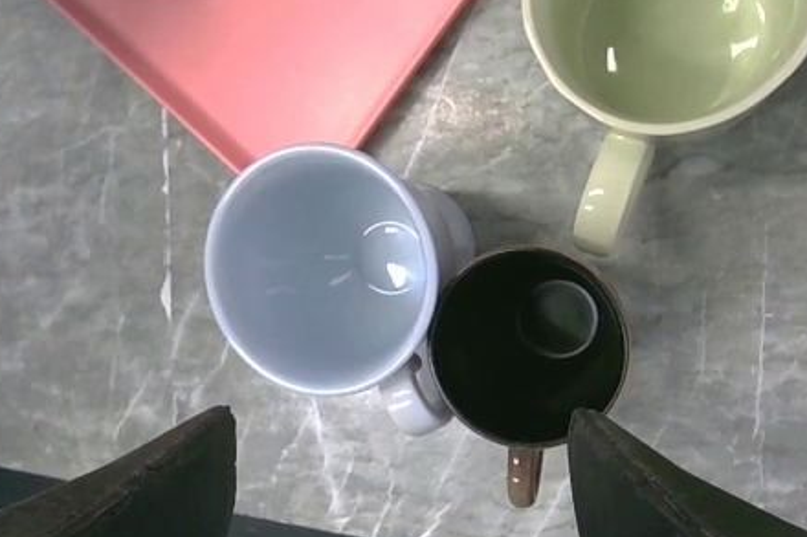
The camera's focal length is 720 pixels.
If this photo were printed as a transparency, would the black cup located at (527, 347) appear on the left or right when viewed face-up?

right

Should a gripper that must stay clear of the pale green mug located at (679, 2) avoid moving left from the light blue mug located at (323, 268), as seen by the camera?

no

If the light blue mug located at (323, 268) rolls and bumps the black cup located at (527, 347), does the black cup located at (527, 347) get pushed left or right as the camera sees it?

right

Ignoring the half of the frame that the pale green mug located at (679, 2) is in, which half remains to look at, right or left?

left

